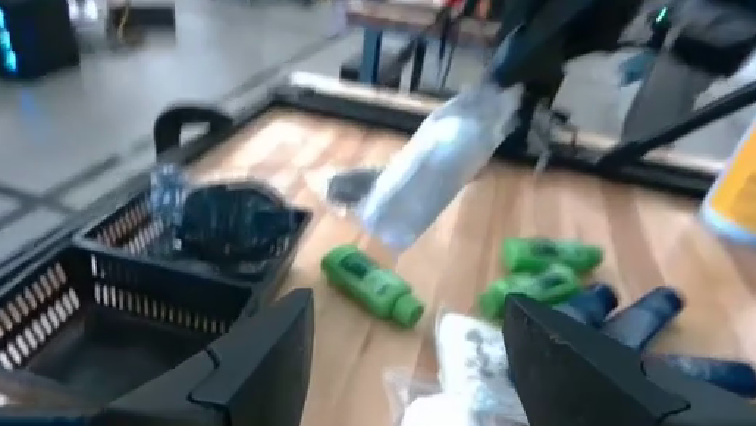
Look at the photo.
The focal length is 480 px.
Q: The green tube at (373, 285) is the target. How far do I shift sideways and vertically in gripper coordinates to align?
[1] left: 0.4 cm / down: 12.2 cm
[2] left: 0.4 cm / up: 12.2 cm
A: 1
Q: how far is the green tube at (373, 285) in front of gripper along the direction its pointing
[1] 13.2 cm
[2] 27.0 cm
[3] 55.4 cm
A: 2
